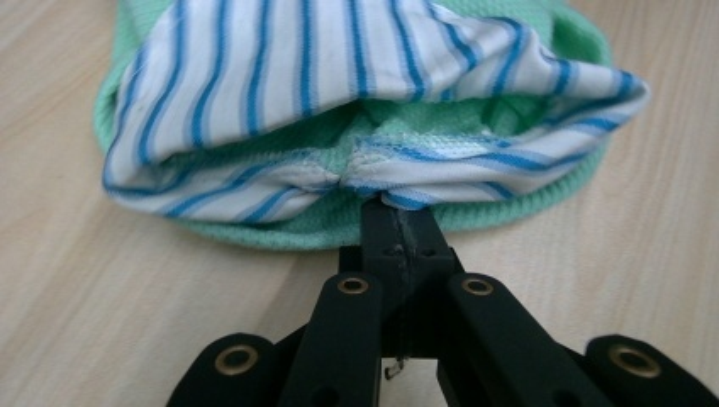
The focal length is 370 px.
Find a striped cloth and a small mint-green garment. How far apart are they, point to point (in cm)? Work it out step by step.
Striped cloth: at (248, 65), depth ≈ 9.6 cm
Small mint-green garment: at (323, 228), depth ≈ 10.0 cm
Gap in the image plane ≈ 4.7 cm
Depth gap = 10.0 − 9.6 = 0.4 cm
Straight-line distance = √(gap in the image plane² + depth gap²) = √(4.7² + 0.4²) = 4.7 cm
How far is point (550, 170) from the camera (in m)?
0.097
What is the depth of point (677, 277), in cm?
12.6
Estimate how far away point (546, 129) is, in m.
0.101
